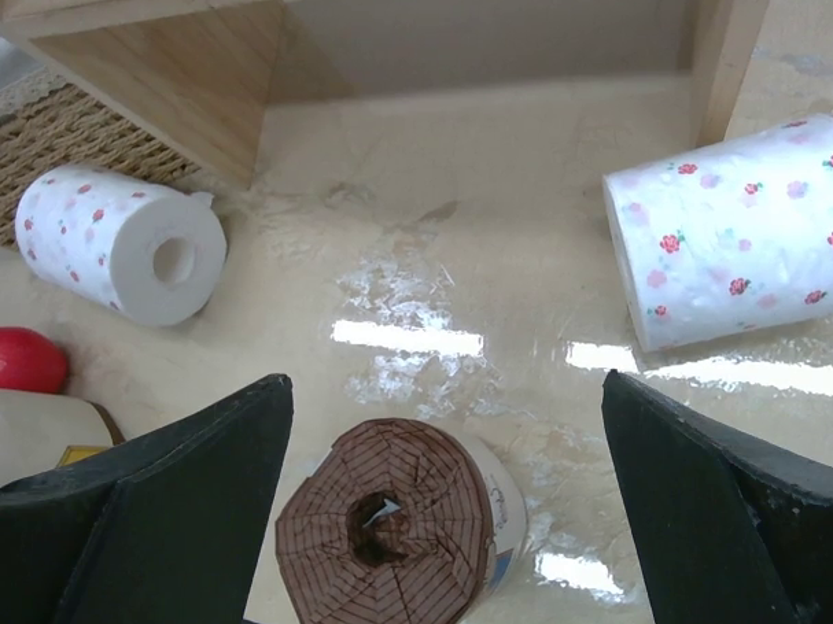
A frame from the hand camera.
How much approach distance remains between the fingertips and the small white roll at (x=126, y=243) (cm)?
Roughly 21.3 centimetres.
Find the distance between the cream-wrapped roll at (x=745, y=233) and the camera. In cm, please.
Roughly 26.0 centimetres.
sideways offset the small white roll at (x=126, y=243) vs gripper
In cm, please.
23.6 centimetres to the left.
Should the jaws be shifted right to match up with the cream-wrapped roll at (x=745, y=233)? Write 1 for yes and 0 for no.
1
